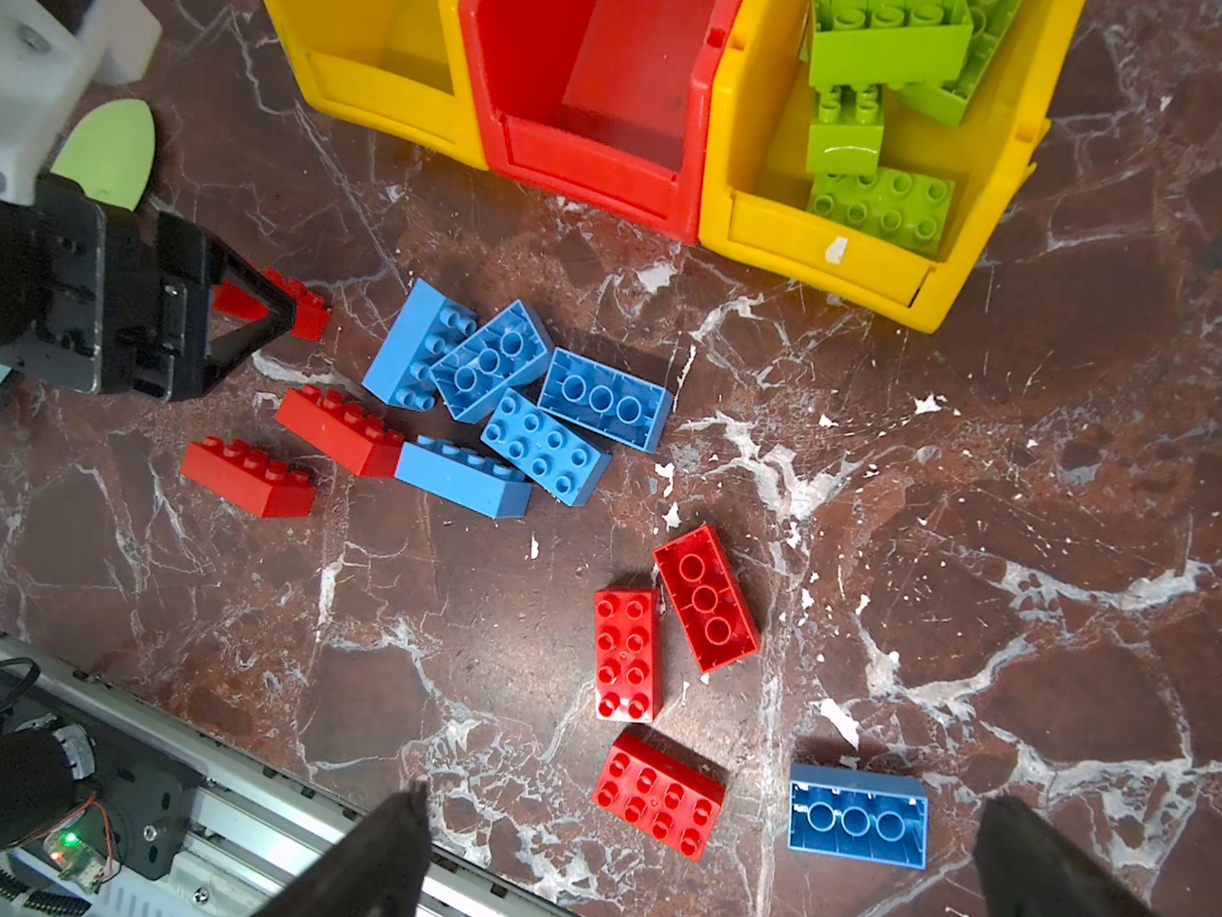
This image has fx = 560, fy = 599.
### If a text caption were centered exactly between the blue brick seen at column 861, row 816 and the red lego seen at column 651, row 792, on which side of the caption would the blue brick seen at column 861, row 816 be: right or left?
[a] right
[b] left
a

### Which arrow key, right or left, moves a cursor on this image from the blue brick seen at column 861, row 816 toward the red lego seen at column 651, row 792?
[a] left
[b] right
a

